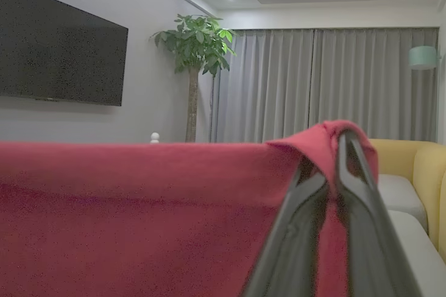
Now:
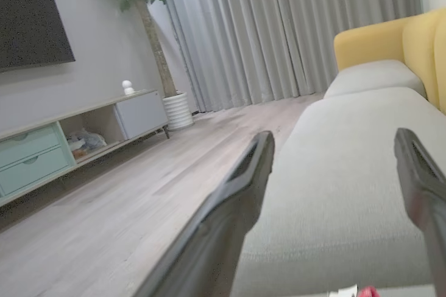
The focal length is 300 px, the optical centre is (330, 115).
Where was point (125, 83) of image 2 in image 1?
[154, 134]
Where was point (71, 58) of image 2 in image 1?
[118, 103]
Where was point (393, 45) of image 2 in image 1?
[404, 162]
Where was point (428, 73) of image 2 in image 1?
[432, 205]
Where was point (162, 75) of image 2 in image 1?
[188, 135]
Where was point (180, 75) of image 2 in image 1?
[203, 137]
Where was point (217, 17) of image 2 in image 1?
[253, 96]
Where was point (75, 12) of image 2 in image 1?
[137, 66]
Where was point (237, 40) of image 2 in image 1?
[264, 120]
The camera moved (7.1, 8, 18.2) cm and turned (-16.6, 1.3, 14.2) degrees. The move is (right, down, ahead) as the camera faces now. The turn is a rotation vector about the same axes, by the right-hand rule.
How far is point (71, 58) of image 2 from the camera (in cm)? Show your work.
Match in image 1: (118, 103)
Lens distortion: too large to triangulate
Estimated depth ≈ 229.4 cm
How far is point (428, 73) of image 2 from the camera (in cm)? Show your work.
Match in image 1: (432, 205)
Lens distortion: small
Corrected for the turn = (432, 205) rotated by (16.6, -1.3, -14.2) degrees = (429, 91)
Shift in y = 91 - 73 = 18 px
Pixels from centre = 91 - 115 = -24 px
Depth = (focal length * move down - pixels from centre * move ahead) / shift = (300 * 8 - (-24) * 18.2) / 18 = (2400 - (-436.8)) / 18 = 2836.8 / 18 = 157.6 cm
